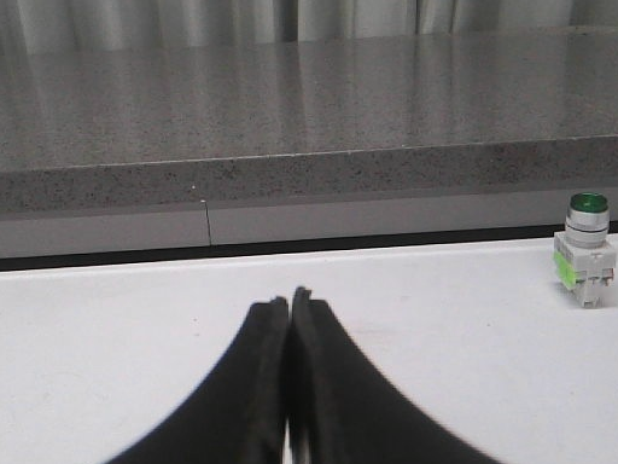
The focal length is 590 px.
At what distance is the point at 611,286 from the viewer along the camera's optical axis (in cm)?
47.6

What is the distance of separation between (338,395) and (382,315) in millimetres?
378

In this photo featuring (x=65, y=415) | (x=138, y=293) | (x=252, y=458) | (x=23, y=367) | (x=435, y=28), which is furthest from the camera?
(x=435, y=28)

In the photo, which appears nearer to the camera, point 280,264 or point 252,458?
point 252,458

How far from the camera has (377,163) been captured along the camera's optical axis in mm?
508

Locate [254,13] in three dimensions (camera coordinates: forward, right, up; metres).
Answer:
(1.090, -0.103, 0.408)

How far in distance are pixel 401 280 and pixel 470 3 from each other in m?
0.779

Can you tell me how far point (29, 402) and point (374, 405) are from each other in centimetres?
36.7

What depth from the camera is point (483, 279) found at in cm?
49.5

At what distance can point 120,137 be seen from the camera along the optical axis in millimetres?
569

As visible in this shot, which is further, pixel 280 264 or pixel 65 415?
pixel 280 264

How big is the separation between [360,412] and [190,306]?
41.2 centimetres

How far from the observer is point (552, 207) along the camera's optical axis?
55.0 cm

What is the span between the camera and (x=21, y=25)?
3.520ft

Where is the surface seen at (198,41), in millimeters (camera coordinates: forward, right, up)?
(1094, -208, 358)

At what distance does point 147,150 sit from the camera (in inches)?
20.86

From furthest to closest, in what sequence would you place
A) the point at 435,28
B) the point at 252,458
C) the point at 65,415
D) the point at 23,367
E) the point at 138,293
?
the point at 435,28
the point at 138,293
the point at 23,367
the point at 65,415
the point at 252,458

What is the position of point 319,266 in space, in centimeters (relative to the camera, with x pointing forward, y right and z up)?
(52.5, 0.9, -3.0)

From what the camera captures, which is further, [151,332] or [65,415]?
[151,332]

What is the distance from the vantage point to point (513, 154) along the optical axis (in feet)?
1.668

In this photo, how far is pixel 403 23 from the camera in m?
1.079

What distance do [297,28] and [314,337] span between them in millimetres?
1077

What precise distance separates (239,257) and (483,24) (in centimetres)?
83.1
